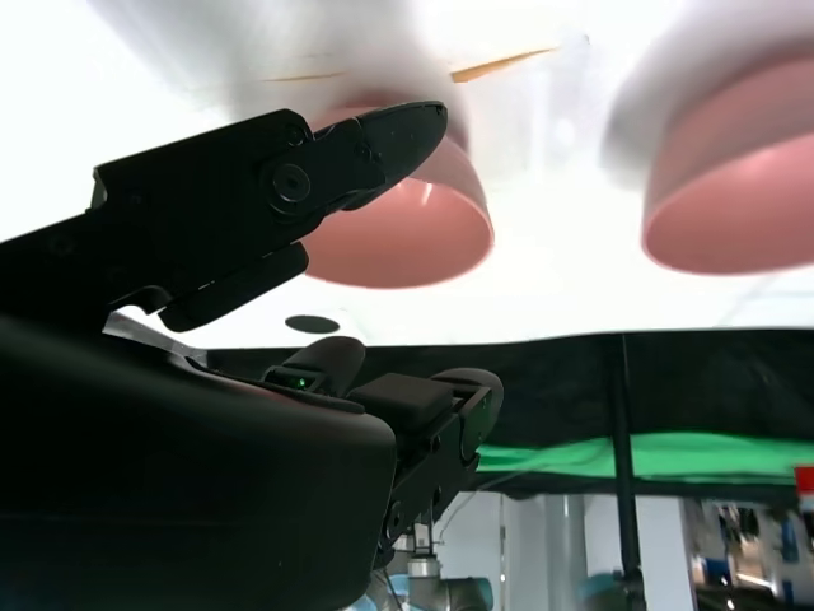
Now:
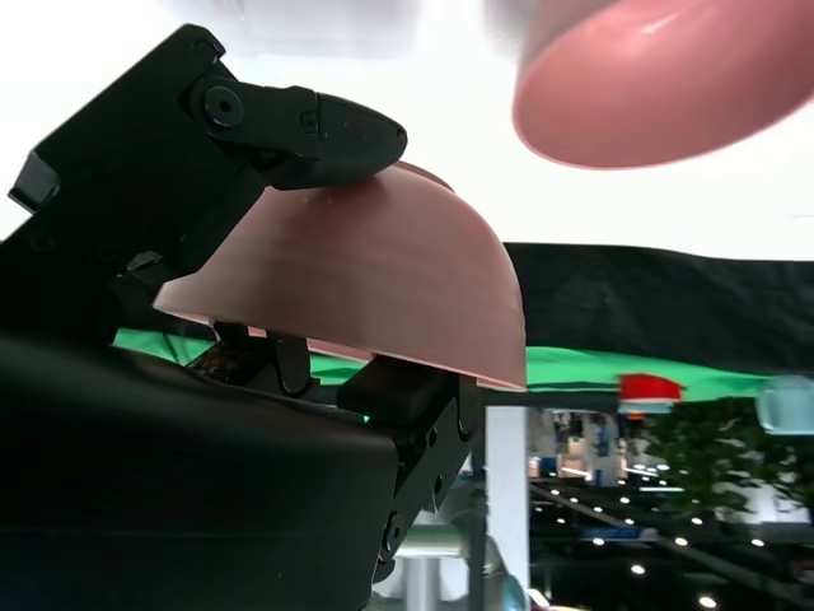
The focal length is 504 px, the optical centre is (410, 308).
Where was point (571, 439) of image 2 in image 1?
[743, 538]
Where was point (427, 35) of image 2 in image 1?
[556, 172]
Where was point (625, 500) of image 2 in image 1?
out of view
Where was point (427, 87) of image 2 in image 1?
[558, 209]
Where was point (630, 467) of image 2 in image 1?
out of view
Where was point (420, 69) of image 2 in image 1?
[550, 197]
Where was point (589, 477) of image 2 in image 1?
[775, 590]
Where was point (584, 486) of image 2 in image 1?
[770, 601]
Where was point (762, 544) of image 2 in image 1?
out of view
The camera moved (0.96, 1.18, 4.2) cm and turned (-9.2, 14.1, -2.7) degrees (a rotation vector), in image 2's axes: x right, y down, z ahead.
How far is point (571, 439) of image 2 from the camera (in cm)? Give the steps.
Match in image 1: (743, 538)
Lens distortion: small
Without the rotation = (743, 538) rotated by (9.2, -14.1, 2.7) degrees = (567, 437)
Disparity in x = 567 - 571 = -4 px, too small to triangulate
Depth by eye: about 485.7 cm
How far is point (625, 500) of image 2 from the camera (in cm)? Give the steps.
Match in image 1: out of view, so can't triangulate
Depth by eye: about 455.4 cm
